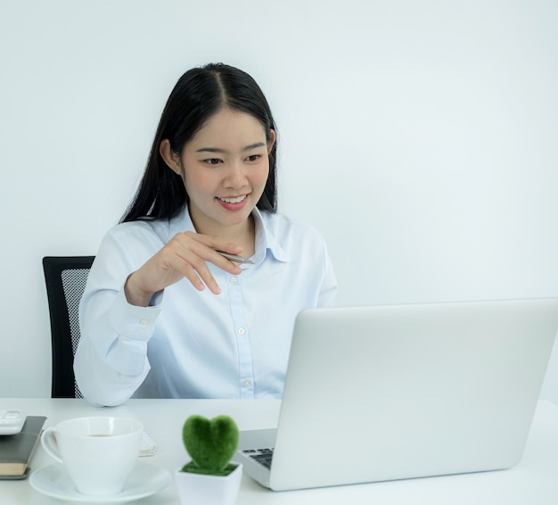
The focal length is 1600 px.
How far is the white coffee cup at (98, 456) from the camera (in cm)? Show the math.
Edges: (41, 443), (140, 443)
True span ~ 10.6 cm
Span in the image = 140 - 41 = 99 px
Depth = focal length * true span / span in the image = 1600 * 10.6 / 99 = 171.3 cm
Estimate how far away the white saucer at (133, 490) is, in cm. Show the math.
Edges: (30, 485), (170, 480)
True span ~ 15.4 cm
Span in the image = sqrt((170 - 30)**2 + (485 - 480)**2) = 140 px
Depth = focal length * true span / span in the image = 1600 * 15.4 / 140 = 176.0 cm
